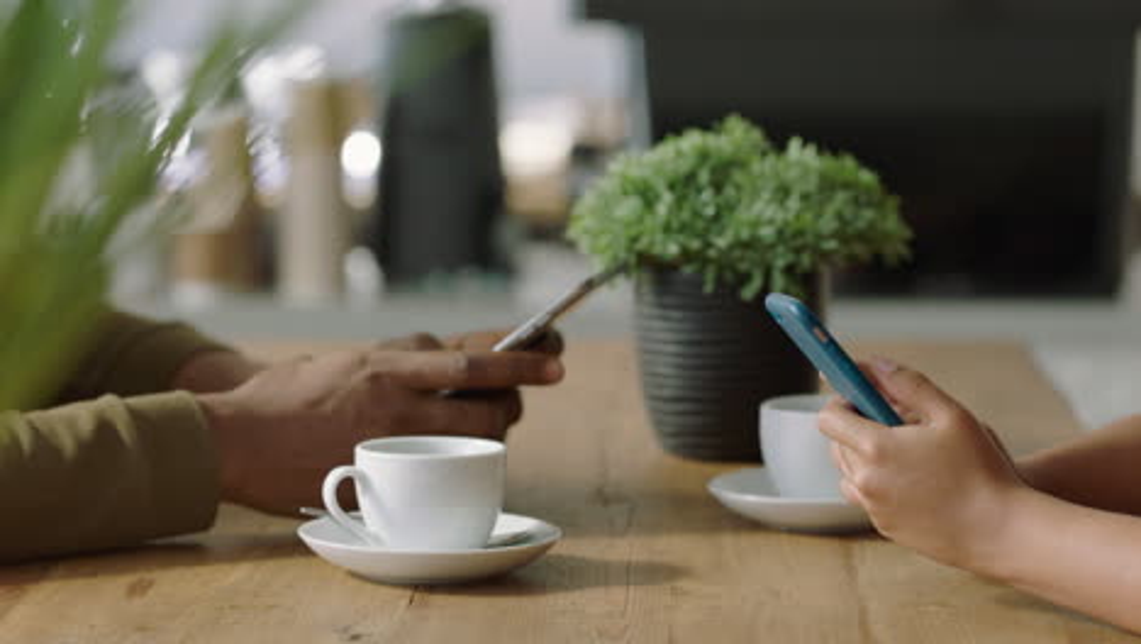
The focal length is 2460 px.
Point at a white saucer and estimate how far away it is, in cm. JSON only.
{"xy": [430, 562], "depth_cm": 135.2}
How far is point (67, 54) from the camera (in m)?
0.710
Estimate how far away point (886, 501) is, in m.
1.323
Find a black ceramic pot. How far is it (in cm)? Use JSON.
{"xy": [713, 364], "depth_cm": 177.9}
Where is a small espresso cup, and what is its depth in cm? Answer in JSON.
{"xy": [422, 491], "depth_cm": 139.1}
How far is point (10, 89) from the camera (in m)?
0.712
